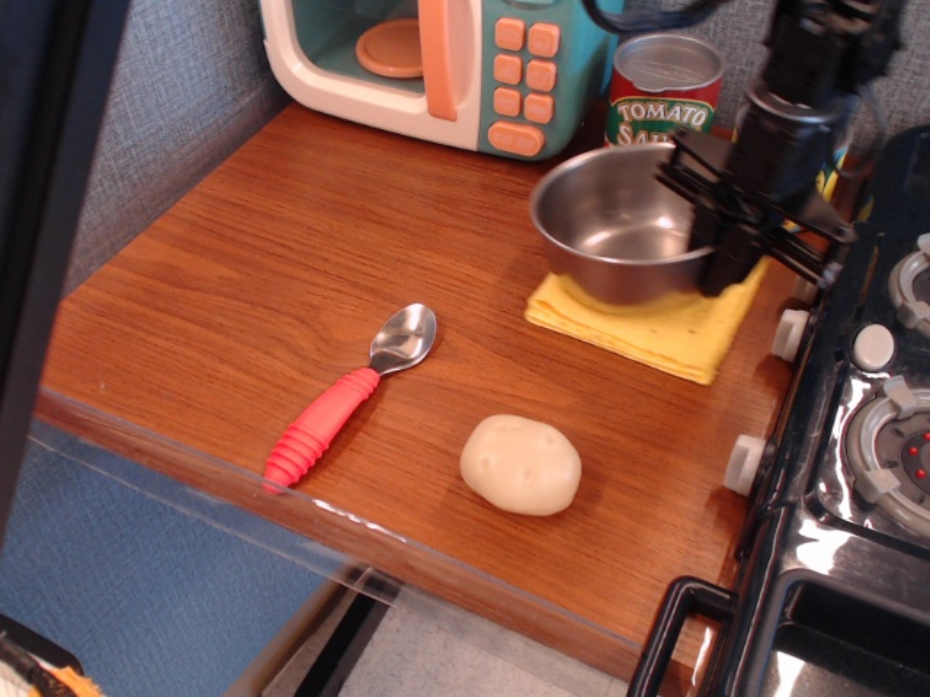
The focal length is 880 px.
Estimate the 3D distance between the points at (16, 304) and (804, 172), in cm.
35.9
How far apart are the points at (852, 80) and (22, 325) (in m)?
0.332
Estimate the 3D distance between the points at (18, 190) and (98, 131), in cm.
1.5
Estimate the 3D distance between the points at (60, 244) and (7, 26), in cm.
3.4
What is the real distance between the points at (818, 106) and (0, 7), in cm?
33.2
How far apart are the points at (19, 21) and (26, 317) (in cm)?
4.6
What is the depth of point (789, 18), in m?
0.357
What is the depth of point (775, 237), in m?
0.414
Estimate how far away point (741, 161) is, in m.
0.403
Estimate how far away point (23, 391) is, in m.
0.148
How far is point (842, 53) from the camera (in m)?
0.350
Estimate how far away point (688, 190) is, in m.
0.442
